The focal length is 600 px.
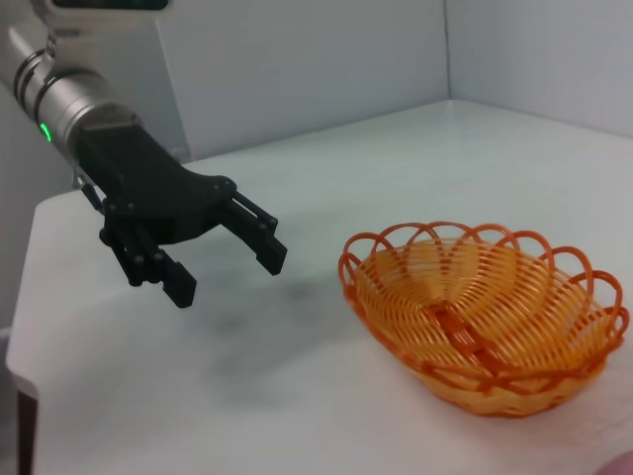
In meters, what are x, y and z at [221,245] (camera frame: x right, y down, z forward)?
(-0.091, 0.006, 0.533)

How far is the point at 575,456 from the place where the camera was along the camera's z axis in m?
0.258

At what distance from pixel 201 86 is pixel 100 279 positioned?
37.8cm

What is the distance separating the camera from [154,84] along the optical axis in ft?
3.340

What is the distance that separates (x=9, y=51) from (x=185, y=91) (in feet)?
1.215

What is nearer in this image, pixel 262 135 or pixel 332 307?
pixel 332 307

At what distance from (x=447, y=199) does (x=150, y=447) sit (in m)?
0.343

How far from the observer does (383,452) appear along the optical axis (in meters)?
0.278

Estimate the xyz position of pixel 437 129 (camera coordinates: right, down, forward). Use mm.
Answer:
(147, -141, 769)

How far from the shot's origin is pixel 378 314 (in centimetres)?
34.9

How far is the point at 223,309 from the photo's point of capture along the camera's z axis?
426 mm

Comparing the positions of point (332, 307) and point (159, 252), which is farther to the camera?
point (332, 307)

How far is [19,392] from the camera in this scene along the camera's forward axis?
1.254ft

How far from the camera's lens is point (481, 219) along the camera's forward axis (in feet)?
1.617

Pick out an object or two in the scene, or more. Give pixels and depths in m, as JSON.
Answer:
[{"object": "basket", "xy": [485, 321], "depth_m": 0.341}]

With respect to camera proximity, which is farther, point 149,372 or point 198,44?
point 198,44

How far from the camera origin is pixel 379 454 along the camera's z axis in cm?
27.7

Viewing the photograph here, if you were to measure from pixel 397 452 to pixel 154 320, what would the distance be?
0.722ft
